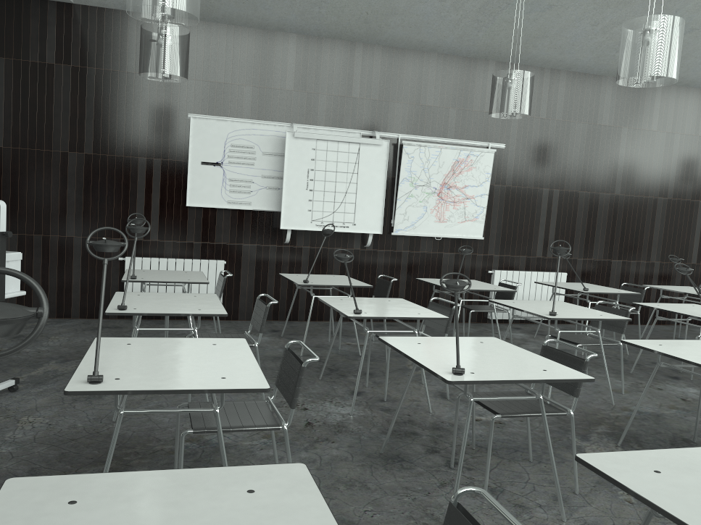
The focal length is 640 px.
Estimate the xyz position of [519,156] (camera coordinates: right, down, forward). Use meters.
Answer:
(2.12, -1.33, 8.09)

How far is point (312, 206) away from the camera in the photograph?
7179mm

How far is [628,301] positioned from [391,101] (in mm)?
3520

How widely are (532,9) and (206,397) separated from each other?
5.39 metres

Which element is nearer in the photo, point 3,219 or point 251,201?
point 3,219

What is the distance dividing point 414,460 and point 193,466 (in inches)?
45.7

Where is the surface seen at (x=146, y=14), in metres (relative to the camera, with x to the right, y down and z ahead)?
(-1.09, -1.32, 3.43)

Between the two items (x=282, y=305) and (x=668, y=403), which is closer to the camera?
(x=668, y=403)

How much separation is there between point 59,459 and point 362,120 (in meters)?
5.29

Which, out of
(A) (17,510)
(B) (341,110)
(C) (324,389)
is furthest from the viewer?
(B) (341,110)

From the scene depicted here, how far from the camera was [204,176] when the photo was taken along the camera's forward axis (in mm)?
7008

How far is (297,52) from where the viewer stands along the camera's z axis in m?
7.24

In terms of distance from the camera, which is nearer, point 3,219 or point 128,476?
point 128,476

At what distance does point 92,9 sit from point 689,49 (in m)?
6.82

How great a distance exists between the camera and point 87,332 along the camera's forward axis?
621cm

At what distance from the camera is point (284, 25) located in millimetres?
7070

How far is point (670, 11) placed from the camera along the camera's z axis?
22.8ft

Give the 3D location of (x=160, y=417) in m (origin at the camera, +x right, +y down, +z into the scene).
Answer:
(-1.16, 0.94, 3.90)

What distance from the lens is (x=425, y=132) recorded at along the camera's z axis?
304 inches

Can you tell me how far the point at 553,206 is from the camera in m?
8.29

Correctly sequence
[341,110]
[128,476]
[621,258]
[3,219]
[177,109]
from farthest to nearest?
[621,258], [341,110], [177,109], [3,219], [128,476]

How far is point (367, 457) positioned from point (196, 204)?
4300mm

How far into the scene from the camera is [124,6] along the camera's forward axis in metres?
6.65
